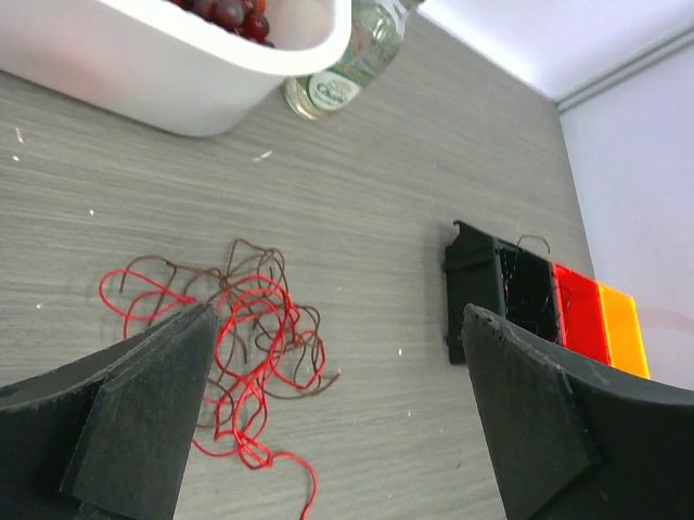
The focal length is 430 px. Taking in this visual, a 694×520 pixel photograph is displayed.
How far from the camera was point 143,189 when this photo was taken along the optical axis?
1.072 ft

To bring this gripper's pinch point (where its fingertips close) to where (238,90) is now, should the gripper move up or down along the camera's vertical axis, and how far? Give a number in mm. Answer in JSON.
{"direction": "up", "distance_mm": 135}

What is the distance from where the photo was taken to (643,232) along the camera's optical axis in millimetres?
765

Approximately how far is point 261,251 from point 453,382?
0.265 m

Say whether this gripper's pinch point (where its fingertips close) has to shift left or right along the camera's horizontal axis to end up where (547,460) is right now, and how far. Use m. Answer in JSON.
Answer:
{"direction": "right", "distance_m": 0.045}

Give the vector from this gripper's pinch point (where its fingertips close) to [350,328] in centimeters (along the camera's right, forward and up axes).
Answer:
(0.6, 26.3, -4.6)

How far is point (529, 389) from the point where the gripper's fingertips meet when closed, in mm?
70

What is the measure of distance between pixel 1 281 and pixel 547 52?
0.886 m

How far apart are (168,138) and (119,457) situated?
31.7 centimetres

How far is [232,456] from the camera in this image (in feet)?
1.036

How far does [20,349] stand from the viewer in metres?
0.257

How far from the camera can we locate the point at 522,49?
2.552ft

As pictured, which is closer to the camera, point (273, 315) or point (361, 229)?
point (273, 315)

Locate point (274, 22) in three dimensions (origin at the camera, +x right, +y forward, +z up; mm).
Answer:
(-64, 371, 212)

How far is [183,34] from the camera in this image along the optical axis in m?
0.219

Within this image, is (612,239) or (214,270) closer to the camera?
(214,270)

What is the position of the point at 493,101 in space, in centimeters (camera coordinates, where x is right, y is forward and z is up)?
(24.7, 71.5, 27.3)

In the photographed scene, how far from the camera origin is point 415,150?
1.799ft

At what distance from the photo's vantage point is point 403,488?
1.316 ft

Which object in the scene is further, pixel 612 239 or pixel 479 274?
pixel 612 239

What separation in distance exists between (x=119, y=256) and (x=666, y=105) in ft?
3.022

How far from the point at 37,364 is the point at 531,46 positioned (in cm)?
86.6

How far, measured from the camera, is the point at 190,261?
33.4 centimetres

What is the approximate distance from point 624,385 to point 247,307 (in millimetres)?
306

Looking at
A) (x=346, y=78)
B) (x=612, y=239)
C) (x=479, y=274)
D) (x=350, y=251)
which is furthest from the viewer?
(x=612, y=239)

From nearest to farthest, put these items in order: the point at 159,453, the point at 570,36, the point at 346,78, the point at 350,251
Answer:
the point at 159,453 < the point at 346,78 < the point at 350,251 < the point at 570,36

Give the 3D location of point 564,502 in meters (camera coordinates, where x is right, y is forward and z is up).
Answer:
(0.043, 0.083, -0.047)
